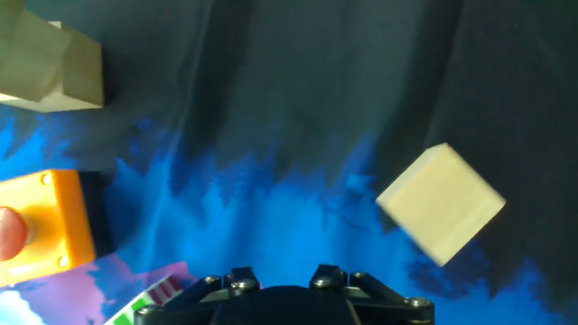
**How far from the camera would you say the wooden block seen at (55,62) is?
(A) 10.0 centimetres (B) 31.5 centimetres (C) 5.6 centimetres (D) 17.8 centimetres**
(B) 31.5 centimetres

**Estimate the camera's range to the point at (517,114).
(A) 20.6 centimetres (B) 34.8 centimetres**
(B) 34.8 centimetres

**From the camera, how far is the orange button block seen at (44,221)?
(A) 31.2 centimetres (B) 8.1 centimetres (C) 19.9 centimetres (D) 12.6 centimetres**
(A) 31.2 centimetres

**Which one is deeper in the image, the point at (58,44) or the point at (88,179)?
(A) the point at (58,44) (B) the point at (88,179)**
(B) the point at (88,179)

